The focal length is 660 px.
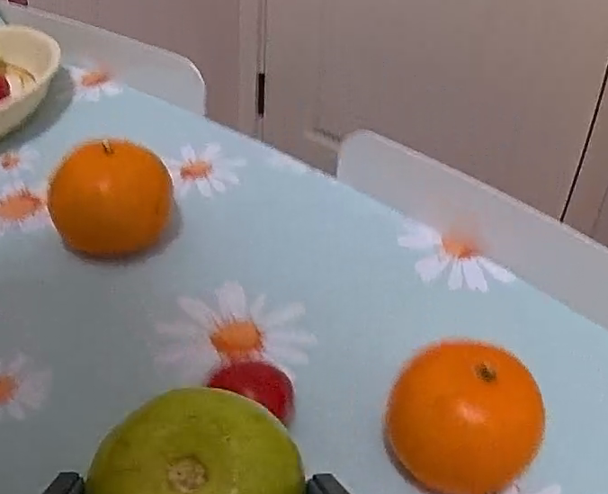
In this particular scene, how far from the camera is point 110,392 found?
0.817 ft

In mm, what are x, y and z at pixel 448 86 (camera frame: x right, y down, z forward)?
(286, -313, 1266)

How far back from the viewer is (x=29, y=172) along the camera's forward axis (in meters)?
0.370

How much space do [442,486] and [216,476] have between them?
0.122 meters

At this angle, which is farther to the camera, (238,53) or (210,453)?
(238,53)

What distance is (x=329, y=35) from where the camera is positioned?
1385 millimetres

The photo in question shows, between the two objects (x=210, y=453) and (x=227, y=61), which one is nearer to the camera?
(x=210, y=453)

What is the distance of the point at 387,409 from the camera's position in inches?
9.41

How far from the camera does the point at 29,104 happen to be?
388 millimetres

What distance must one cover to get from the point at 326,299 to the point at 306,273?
1.9cm

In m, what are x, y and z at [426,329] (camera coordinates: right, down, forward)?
(0.055, 0.036, 0.294)

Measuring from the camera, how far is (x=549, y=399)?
26.8cm

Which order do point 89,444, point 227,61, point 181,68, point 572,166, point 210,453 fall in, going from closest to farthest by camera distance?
point 210,453 → point 89,444 → point 181,68 → point 572,166 → point 227,61

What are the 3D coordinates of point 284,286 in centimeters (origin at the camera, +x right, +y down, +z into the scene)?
(-0.9, 1.8, 30.8)

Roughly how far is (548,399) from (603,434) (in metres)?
0.029

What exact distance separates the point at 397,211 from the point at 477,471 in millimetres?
174

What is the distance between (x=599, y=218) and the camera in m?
1.184

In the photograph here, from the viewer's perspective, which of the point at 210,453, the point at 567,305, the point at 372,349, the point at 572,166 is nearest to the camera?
the point at 210,453

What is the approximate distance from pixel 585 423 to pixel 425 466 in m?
0.088

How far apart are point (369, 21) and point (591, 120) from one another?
0.479m

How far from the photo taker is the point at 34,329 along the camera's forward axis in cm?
27.2

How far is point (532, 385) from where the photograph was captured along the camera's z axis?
0.725 feet

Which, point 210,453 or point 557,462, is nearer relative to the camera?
point 210,453
